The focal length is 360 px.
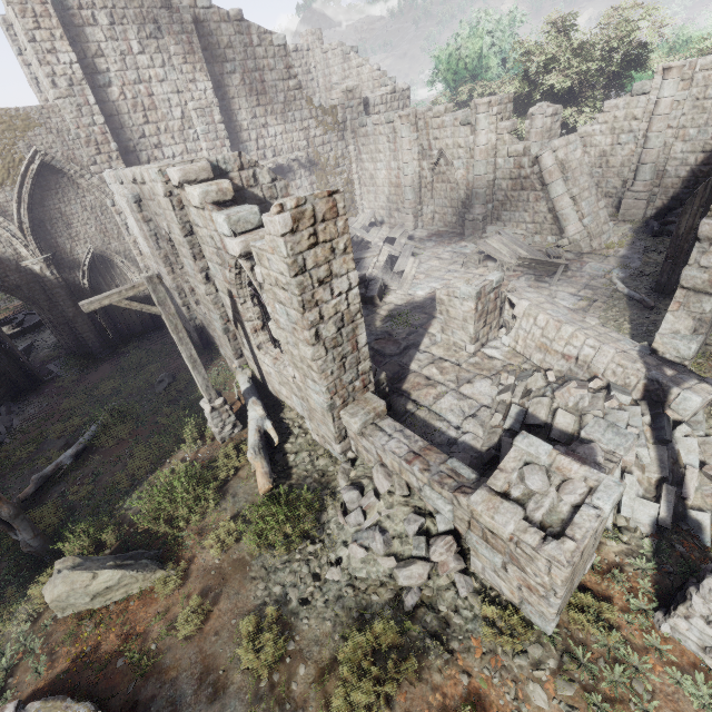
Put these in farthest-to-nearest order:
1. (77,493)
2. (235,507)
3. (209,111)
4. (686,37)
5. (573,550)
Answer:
1. (686,37)
2. (209,111)
3. (77,493)
4. (235,507)
5. (573,550)

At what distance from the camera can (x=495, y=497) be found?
4.87 meters

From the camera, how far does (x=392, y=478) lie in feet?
23.3

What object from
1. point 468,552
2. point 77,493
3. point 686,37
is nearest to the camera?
point 468,552

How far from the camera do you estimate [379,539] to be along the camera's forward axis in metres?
6.23

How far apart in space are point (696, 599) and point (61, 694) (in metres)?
9.21

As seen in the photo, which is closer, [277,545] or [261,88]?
[277,545]

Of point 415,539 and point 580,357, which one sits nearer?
point 415,539

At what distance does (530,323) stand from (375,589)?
734 centimetres

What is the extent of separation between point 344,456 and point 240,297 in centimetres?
499

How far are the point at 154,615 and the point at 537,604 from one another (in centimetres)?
636

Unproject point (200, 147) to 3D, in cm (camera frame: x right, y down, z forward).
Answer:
(-770, -1035, 1767)

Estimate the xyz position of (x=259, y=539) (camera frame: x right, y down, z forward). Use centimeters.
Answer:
(-193, 367, 713)

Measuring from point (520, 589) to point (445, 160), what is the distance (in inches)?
775

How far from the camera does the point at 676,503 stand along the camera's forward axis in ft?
19.7

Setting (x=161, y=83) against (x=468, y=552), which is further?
(x=161, y=83)

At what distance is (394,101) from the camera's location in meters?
23.9

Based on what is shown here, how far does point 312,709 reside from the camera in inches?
190

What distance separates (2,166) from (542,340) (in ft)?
64.5

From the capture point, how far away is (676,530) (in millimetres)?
5809

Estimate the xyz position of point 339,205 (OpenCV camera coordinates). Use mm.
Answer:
(-266, -2484, 5867)

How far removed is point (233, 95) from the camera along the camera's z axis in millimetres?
17797

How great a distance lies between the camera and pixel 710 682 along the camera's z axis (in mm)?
4367
